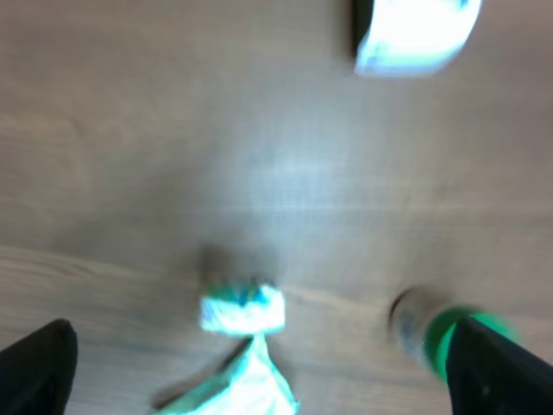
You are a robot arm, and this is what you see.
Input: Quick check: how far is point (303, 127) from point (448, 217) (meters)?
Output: 0.170 meters
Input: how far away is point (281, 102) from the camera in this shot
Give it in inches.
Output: 14.0 inches
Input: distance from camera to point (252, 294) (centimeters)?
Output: 31.3 centimeters
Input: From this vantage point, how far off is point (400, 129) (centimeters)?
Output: 37.4 centimeters
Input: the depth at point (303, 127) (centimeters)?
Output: 36.0 centimeters
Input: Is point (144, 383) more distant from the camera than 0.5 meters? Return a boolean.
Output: false
